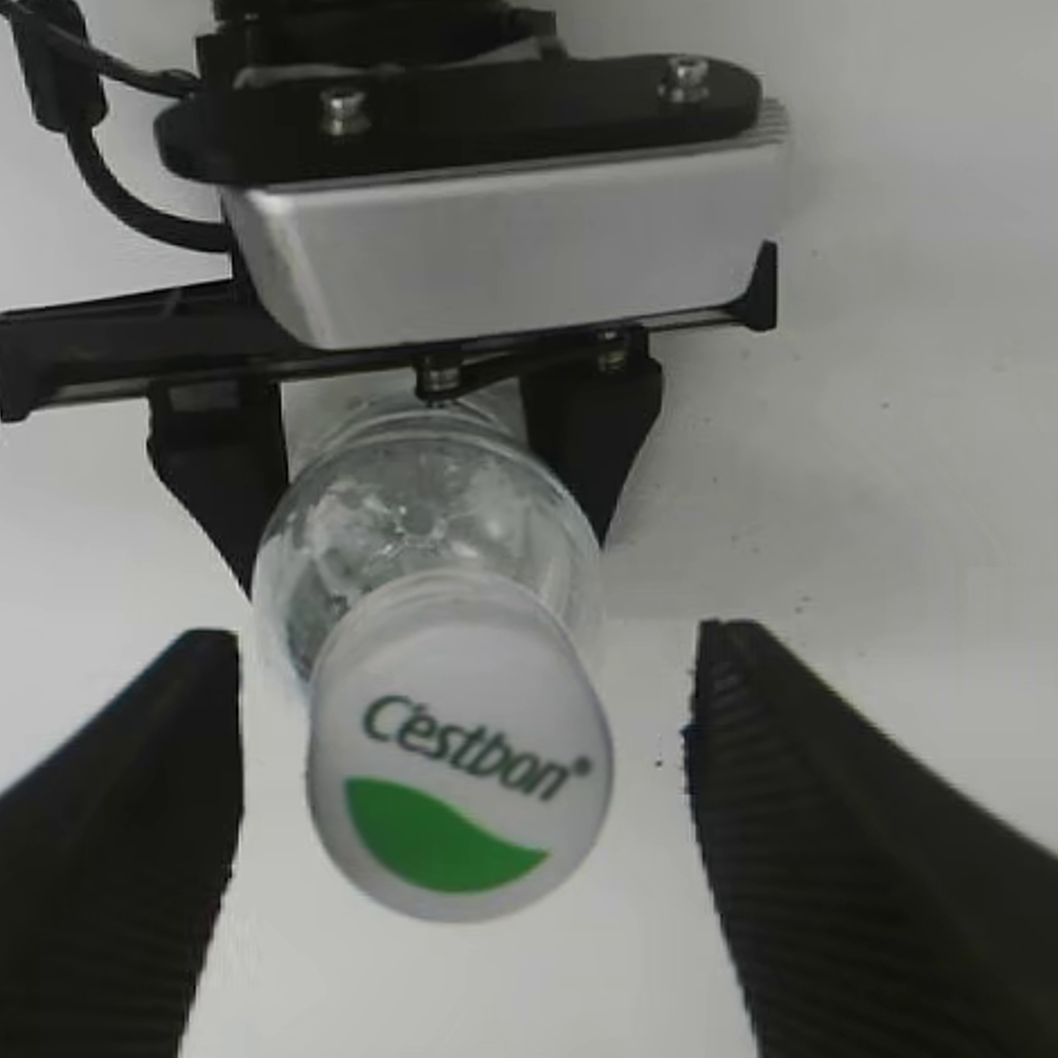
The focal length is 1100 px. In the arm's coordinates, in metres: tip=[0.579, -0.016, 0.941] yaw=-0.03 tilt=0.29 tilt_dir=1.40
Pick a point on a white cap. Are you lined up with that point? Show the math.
White cap: pixel (458, 784)
Going straight down, the gripper lands at: (472, 708)
Offset right in the picture: about -0.002 m
Offset up in the picture: about -0.002 m
Picture right, in the arm's axes = (cos(yaw), sin(yaw)) = (cos(-0.03), sin(-0.03)) = (1.000, -0.030)
Picture up, in the arm's axes = (-sin(yaw), cos(yaw)) = (0.030, 1.000)
Move = offset right * picture right + offset up * picture up = -0.002 * (1.000, -0.030) + (-0.002) * (0.030, 1.000) = (-0.002, -0.002) m
Target = tip + move = (0.579, -0.016) + (-0.002, -0.002) = (0.577, -0.018) m
Distance to move = sqrt((-0.002)^2 + (-0.002)^2) = 0.003 m
Lined up (within 0.02 m)? 0.003 < 0.02, so yes
